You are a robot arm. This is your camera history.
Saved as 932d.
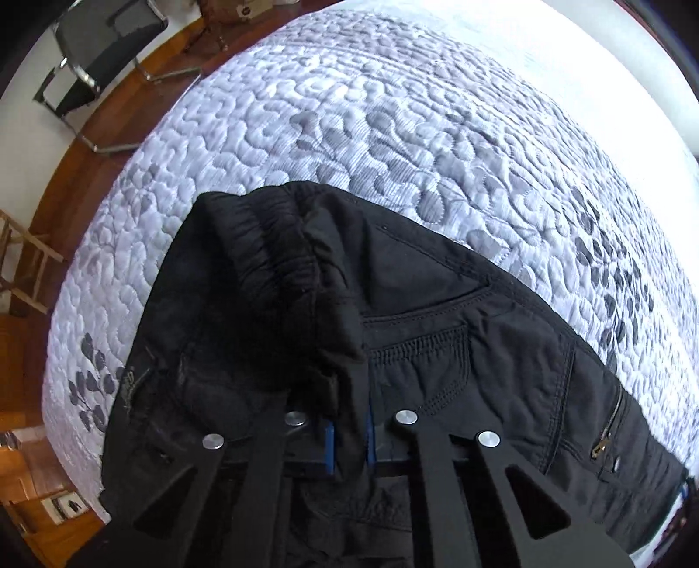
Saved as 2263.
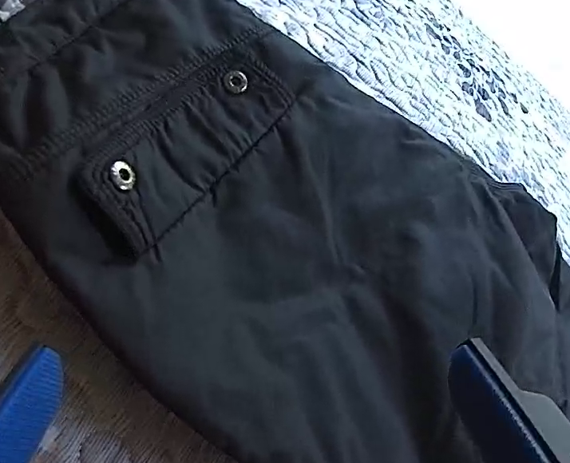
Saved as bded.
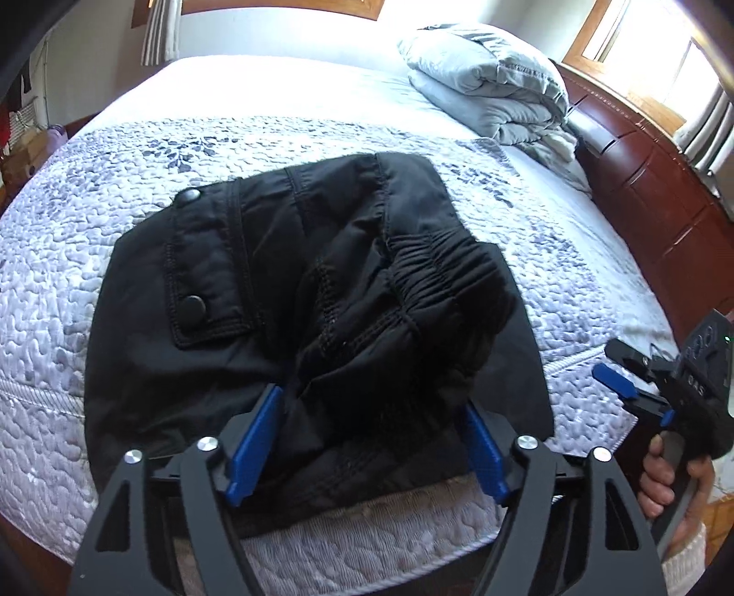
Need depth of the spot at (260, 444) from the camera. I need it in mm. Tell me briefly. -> I'd estimate 78 mm.
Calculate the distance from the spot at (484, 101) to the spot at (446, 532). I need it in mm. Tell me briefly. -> approx 1142 mm
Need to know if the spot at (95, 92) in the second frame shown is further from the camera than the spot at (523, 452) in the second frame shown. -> Yes
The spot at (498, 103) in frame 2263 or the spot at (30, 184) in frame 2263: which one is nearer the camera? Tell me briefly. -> The spot at (30, 184) in frame 2263 is nearer.
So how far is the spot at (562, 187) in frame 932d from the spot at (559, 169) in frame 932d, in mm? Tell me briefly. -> Best guess: 24 mm.
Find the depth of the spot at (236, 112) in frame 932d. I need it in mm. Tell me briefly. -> Approximately 172 mm.
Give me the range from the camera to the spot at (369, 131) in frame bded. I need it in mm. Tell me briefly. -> It's roughly 560 mm from the lens.
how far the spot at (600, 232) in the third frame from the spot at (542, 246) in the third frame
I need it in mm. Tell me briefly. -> Approximately 537 mm.
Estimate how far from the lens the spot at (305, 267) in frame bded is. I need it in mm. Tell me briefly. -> Estimated at 150 mm.
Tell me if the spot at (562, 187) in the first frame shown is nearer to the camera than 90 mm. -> No
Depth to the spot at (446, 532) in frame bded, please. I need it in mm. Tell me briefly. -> Around 174 mm.
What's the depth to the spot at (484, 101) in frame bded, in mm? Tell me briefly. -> The camera is 731 mm from the spot at (484, 101) in frame bded.
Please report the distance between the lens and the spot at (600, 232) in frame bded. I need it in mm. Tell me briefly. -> Somewhere near 684 mm.
